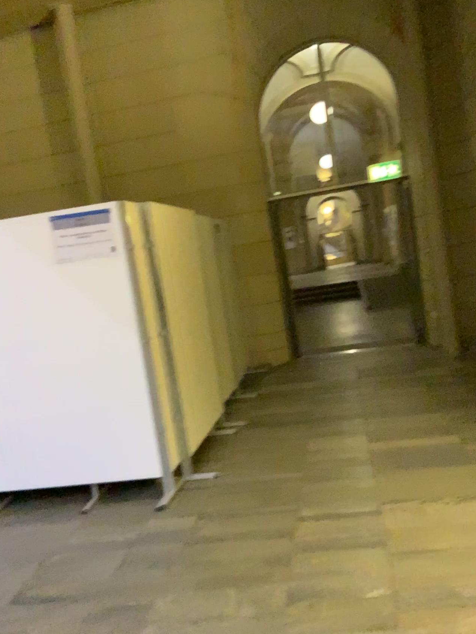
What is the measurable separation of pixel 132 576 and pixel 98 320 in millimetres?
1596

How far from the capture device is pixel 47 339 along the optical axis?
3.92 metres

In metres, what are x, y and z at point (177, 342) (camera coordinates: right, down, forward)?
(-0.44, 0.18, 4.35)

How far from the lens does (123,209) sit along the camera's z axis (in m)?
3.87

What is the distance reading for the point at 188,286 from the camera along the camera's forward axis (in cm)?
472

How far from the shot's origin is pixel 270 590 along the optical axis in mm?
2639

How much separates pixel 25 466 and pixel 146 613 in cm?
181

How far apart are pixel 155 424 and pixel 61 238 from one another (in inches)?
52.6

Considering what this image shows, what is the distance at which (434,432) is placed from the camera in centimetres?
432

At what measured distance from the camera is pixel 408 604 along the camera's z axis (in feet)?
7.84

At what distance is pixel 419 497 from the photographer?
3.32 metres

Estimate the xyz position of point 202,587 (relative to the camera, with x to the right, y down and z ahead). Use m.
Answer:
(-0.16, 1.24, 2.75)

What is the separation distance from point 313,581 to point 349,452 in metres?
1.61

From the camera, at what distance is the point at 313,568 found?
2.77m

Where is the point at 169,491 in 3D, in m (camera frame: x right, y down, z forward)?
(-0.44, 1.12, 3.86)

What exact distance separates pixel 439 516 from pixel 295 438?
172 cm

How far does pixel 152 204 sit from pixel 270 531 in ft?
7.91

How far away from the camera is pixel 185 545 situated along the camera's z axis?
10.4 feet

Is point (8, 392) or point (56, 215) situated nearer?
point (56, 215)
